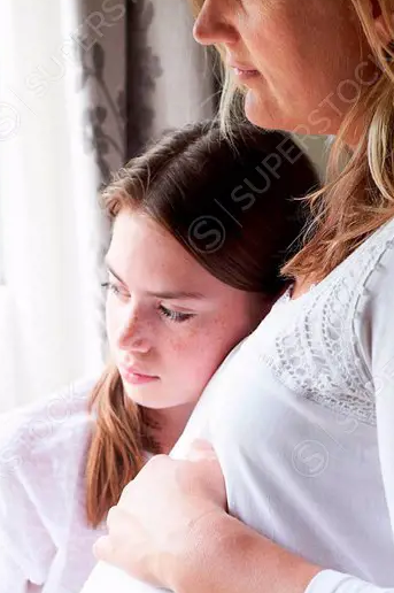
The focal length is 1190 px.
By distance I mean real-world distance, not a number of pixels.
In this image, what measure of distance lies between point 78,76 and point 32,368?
46 cm

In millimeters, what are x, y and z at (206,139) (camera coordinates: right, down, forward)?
(11, -187, 1445)

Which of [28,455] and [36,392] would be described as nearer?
[28,455]

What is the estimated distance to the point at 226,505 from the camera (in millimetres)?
1041

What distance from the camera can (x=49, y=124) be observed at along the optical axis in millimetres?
1769

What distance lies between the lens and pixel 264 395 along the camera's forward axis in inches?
38.8

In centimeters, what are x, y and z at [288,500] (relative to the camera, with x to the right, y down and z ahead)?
(8, 17, 99)

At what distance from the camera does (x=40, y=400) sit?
60.2 inches

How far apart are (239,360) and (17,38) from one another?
0.83 m

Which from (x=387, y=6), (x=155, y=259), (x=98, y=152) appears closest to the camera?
(x=387, y=6)

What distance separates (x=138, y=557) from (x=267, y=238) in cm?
47

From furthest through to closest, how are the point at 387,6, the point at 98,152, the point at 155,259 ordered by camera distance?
the point at 98,152
the point at 155,259
the point at 387,6

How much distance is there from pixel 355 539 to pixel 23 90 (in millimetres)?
986

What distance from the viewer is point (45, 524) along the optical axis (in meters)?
1.42

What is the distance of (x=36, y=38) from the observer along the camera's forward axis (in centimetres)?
172

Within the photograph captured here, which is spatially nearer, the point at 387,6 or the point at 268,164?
the point at 387,6

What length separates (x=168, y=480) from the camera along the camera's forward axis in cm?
109

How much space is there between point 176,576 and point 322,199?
1.53ft

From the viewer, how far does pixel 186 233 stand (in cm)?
136

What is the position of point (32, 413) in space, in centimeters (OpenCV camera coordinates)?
(-20, 15, 148)

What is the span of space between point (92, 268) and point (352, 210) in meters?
0.68

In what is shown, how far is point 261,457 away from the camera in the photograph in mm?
988
